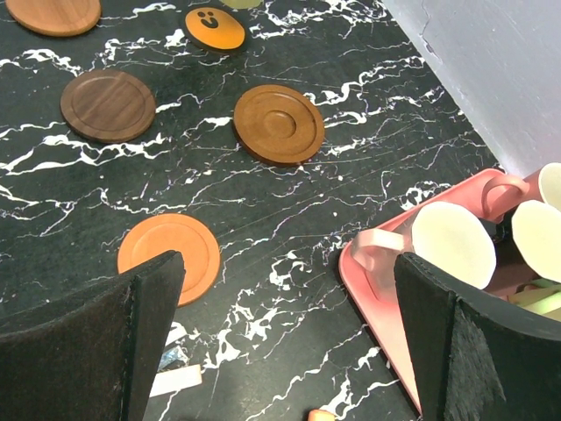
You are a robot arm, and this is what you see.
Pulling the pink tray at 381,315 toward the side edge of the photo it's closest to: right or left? Right.
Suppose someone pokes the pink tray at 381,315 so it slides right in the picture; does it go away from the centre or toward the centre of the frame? Away from the centre.
